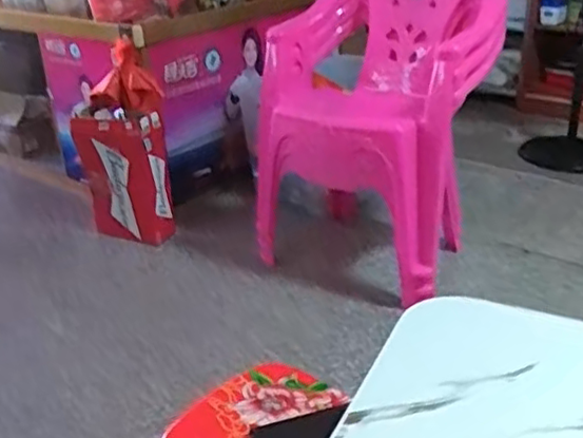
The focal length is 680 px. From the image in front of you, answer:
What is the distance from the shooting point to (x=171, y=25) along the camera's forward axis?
2.08 meters

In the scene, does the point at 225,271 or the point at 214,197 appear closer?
the point at 225,271

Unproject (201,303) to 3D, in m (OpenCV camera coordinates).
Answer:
(-0.229, 0.215, 1.732)

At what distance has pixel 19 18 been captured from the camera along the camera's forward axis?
7.952ft

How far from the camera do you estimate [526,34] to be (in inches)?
104.75

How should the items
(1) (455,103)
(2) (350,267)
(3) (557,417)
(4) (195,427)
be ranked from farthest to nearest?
1. (2) (350,267)
2. (1) (455,103)
3. (4) (195,427)
4. (3) (557,417)

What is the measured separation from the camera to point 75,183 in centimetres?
243.1

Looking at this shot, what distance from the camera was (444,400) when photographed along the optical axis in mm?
565

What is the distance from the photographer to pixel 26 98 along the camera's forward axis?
2520mm

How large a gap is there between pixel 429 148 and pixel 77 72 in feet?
4.41

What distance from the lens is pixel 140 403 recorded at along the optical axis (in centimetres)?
158.0

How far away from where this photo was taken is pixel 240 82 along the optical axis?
89.72 inches

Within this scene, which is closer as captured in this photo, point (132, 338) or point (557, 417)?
point (557, 417)

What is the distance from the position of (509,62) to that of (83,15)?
1.68 m

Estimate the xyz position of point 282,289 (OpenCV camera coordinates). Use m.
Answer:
(-0.024, 0.176, 1.706)

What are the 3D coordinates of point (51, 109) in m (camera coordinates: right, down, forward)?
(-0.918, -0.419, 2.545)

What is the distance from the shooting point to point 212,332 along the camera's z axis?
1.68 meters

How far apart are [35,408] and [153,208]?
2.616ft

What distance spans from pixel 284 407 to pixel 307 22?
131.6 cm

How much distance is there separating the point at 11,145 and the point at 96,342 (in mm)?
1187

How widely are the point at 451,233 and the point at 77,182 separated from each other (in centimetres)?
139.4

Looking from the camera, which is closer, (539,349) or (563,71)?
(539,349)

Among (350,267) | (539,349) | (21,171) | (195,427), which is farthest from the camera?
(21,171)
